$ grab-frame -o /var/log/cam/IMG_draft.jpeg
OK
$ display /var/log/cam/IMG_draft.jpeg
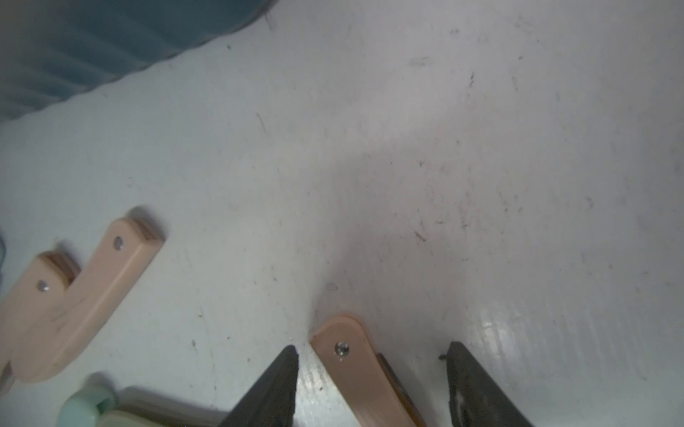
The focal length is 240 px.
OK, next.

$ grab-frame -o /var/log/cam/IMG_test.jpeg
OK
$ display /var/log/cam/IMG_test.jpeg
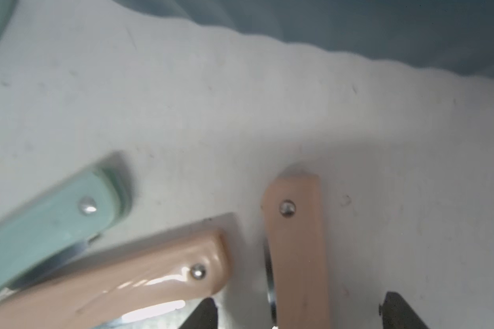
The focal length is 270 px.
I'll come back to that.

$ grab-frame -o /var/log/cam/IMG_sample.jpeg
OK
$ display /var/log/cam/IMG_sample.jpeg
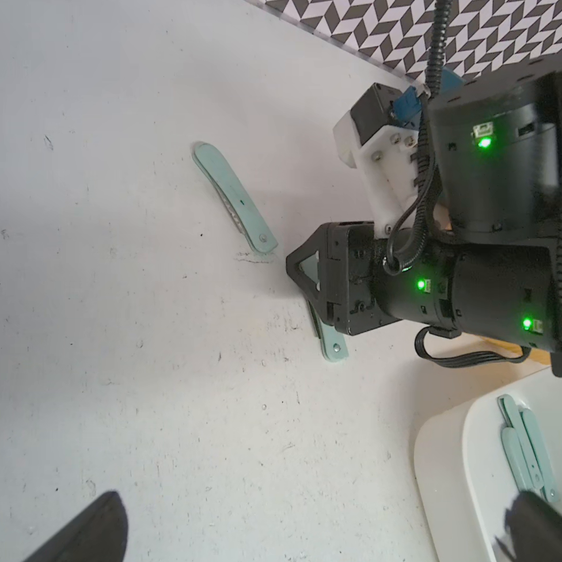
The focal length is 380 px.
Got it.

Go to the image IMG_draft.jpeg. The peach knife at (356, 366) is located 0.4 centimeters from the end effector's fingertips.
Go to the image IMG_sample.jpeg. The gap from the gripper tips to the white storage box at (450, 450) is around 26.0 centimeters.
